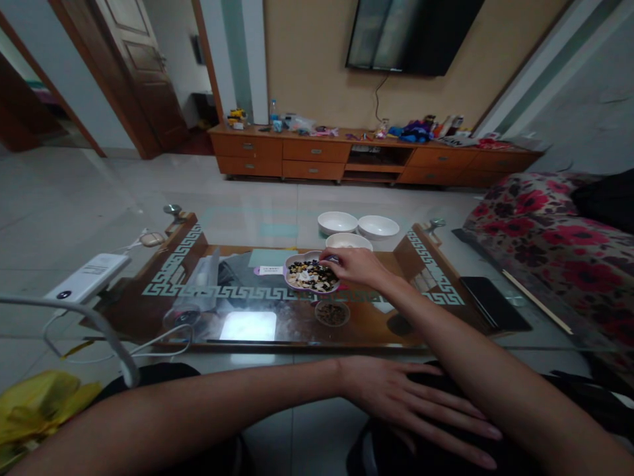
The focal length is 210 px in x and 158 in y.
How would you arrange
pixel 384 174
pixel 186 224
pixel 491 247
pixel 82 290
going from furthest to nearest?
pixel 384 174 → pixel 491 247 → pixel 186 224 → pixel 82 290

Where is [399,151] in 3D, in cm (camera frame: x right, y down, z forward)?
(76.1, -107.3, 198.7)

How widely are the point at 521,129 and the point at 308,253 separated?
2640 millimetres

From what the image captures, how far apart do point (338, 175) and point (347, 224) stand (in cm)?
139.9

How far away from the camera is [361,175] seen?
78.47 inches

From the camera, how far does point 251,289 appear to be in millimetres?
451

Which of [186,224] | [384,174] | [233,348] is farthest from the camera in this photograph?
[384,174]

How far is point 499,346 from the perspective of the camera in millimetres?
272

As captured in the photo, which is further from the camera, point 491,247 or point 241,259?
point 491,247

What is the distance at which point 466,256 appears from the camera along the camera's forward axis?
128.8 centimetres

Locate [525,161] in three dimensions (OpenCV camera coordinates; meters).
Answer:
(1.783, -0.870, 1.897)

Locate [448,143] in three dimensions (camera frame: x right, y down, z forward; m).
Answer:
(1.030, -0.993, 1.706)

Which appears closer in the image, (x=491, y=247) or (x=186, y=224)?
(x=186, y=224)

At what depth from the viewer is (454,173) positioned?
180.0cm

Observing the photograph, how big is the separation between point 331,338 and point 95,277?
71.8cm

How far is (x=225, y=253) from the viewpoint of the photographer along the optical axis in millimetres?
942

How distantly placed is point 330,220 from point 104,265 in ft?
1.84

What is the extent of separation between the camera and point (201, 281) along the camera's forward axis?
2.504 ft

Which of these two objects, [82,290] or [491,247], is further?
[491,247]

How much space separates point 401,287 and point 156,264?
24.75 inches

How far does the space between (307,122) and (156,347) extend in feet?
6.55

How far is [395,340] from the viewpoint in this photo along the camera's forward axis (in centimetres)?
72.9

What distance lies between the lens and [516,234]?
1.06m
